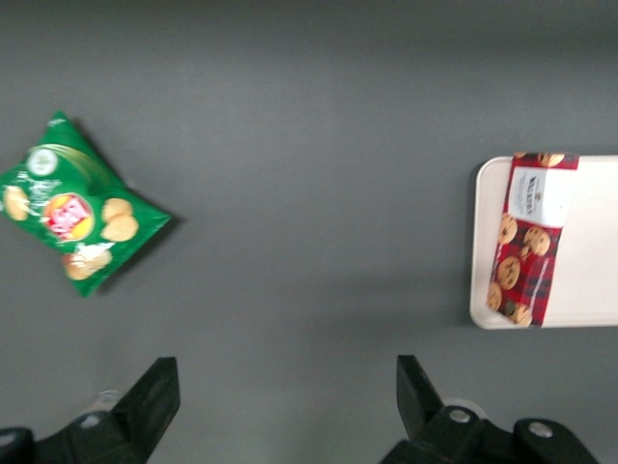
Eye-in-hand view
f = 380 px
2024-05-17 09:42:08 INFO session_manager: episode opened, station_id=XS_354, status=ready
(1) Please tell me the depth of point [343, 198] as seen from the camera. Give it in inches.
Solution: I'd say 21.6 inches.
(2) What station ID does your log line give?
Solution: XS_354
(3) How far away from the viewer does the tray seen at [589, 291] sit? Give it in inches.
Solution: About 22.9 inches.
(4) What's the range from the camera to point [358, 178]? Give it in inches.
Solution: The camera is 21.4 inches from point [358, 178].
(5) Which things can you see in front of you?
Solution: A snack bag, a cookie packet, a tray and gripper fingers
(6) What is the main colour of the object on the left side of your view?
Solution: It is mainly green.
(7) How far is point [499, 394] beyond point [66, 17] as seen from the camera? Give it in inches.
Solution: Estimated 4.3 inches.
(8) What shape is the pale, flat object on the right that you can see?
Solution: Rectangular with rounded corners
